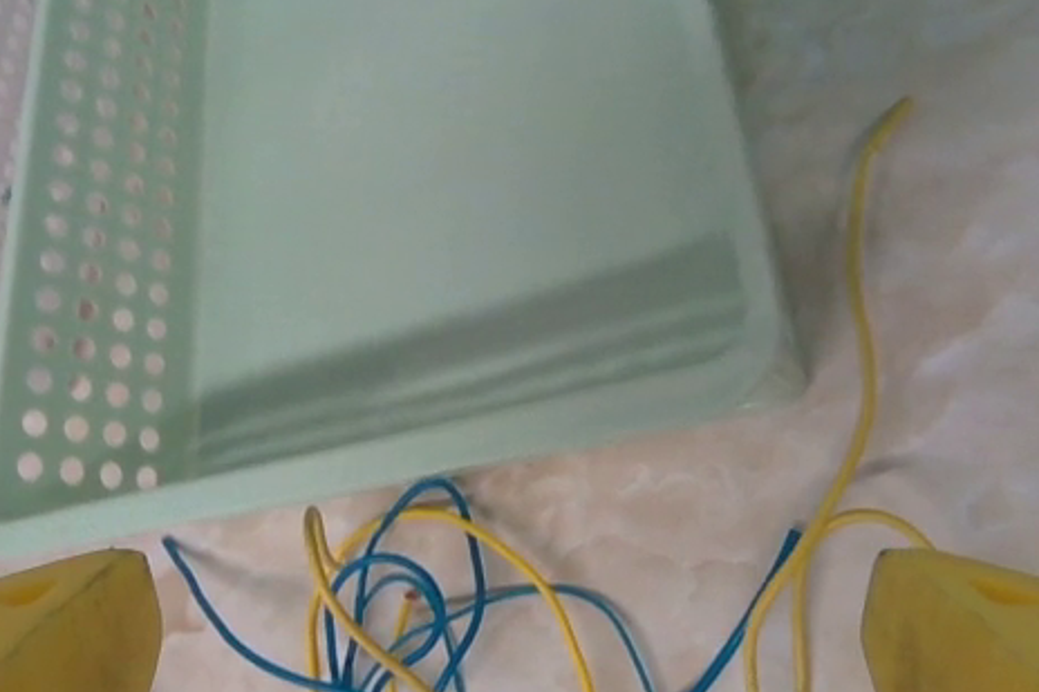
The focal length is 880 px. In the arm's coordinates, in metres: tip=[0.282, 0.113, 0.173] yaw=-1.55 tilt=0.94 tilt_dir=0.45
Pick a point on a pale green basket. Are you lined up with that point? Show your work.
Pale green basket: pixel (384, 200)
Going straight down, the gripper lands at: (826, 596)
Offset right in the picture ≈ -0.144 m
Offset up in the picture ≈ 0.143 m
Picture right, in the arm's axes = (cos(yaw), sin(yaw)) = (cos(-1.55), sin(-1.55)) = (0.021, -1.000)
Picture up, in the arm's axes = (-sin(yaw), cos(yaw)) = (1.000, 0.021)
Move = offset right * picture right + offset up * picture up = -0.144 * (0.021, -1.000) + 0.143 * (1.000, 0.021) = (0.140, 0.147) m
New position = tip + move = (0.282, 0.113) + (0.140, 0.147) = (0.422, 0.260) m
Length of the move = sqrt(0.140^2 + 0.147^2) = 0.203 m
Lined up (within 0.02 m)? 0.203 >= 0.02, so no
